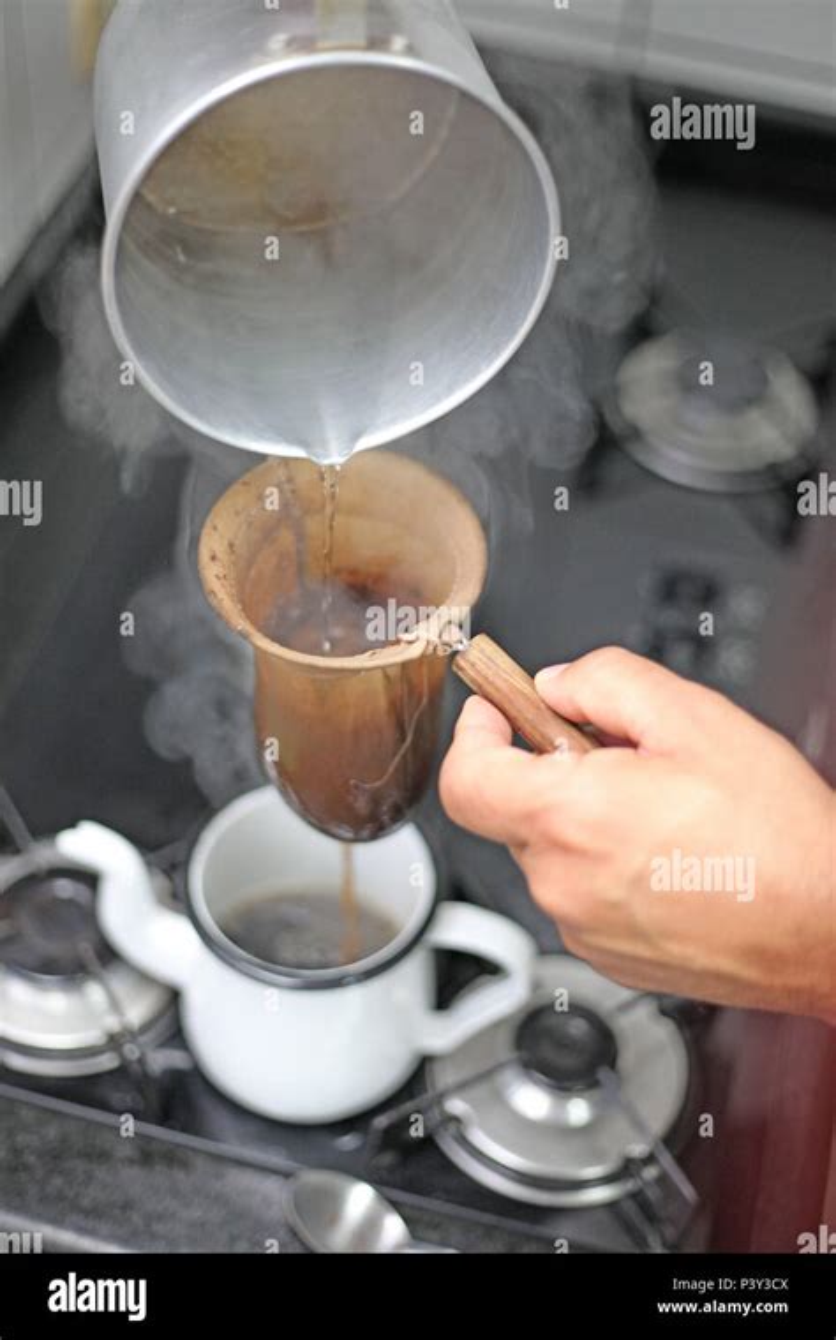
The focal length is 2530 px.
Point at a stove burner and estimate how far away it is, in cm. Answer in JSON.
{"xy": [715, 411], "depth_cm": 133.8}
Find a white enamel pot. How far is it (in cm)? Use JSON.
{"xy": [302, 1007], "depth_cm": 106.8}
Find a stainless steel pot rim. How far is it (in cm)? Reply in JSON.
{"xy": [297, 69], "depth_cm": 82.7}
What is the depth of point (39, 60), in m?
1.353
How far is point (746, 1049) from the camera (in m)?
1.149
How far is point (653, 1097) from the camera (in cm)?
112.3
